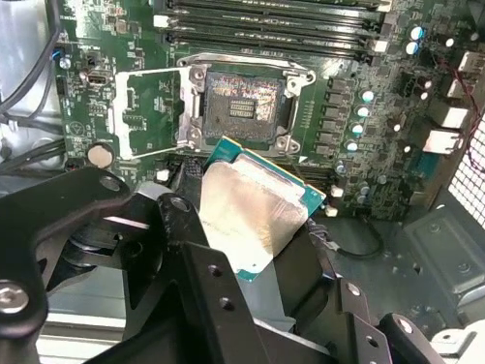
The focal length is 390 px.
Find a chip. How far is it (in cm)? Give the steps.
Pixel: (243, 104)
Edge pixels: (205, 104), (279, 111)
Span in pixels = sqrt((279 - 205)^2 + (111 - 104)^2) = 74 px
True span ≈ 5.7 cm
Depth = focal length * true span / span in pixels = 390 * 5.7 / 74 = 30.0 cm
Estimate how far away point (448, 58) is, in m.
0.271
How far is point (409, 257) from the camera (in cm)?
28.9
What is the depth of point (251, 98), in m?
0.291
